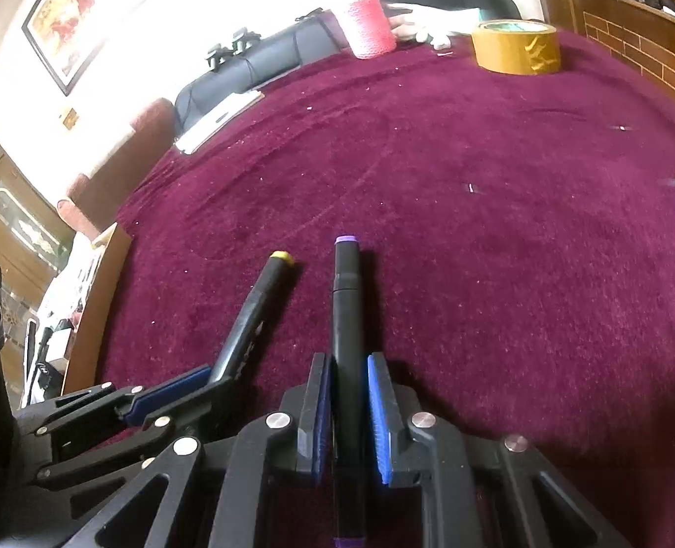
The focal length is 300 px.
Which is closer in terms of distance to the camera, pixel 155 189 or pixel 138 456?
pixel 138 456

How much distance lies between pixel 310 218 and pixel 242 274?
6.3 cm

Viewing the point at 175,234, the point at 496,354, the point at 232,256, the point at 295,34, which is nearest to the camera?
the point at 496,354

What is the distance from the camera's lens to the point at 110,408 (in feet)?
0.36

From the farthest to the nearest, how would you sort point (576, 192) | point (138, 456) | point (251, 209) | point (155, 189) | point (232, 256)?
point (155, 189)
point (251, 209)
point (232, 256)
point (576, 192)
point (138, 456)

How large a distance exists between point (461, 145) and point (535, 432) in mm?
191

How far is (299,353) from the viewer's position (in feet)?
0.49

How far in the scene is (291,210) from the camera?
0.23 metres

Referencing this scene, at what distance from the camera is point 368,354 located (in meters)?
0.14

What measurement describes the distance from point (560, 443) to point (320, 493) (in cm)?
9.9

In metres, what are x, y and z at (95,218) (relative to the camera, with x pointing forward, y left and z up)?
(1.088, 1.156, 0.274)

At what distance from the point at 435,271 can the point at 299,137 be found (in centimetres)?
24.0

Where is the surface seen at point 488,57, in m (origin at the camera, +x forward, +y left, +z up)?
(0.249, -0.171, 0.251)

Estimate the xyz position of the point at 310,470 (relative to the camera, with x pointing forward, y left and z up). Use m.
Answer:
(0.063, 0.007, -0.048)

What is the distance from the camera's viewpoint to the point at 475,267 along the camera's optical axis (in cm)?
13.7

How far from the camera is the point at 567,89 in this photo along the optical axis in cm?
18.8

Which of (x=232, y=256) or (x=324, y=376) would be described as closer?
(x=324, y=376)

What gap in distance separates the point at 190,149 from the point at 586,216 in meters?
0.62

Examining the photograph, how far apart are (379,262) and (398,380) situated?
6.6 cm

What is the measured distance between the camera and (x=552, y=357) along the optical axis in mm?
97

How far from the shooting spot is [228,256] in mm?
230

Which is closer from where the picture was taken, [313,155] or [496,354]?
[496,354]

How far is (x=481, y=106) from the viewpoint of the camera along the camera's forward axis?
0.22m
